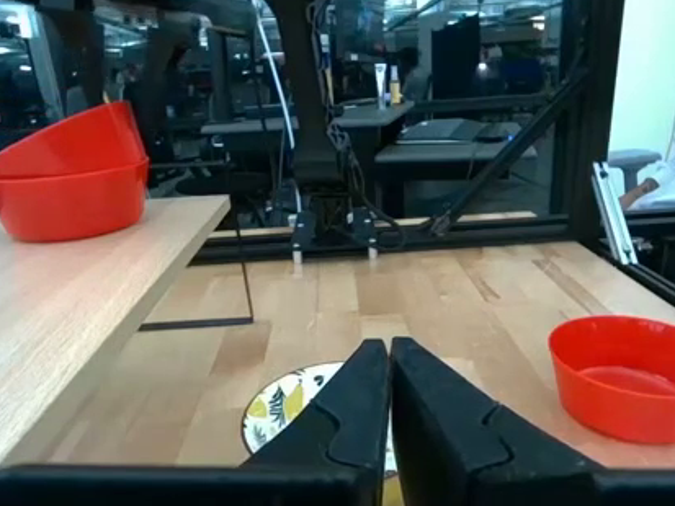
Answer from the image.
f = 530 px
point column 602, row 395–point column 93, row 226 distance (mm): 376
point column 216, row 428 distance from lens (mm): 405
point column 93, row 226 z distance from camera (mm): 385
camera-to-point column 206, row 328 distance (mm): 575
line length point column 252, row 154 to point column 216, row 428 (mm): 1004
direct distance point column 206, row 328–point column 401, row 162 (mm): 769
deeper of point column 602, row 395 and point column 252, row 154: point column 252, row 154
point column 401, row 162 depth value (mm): 1226
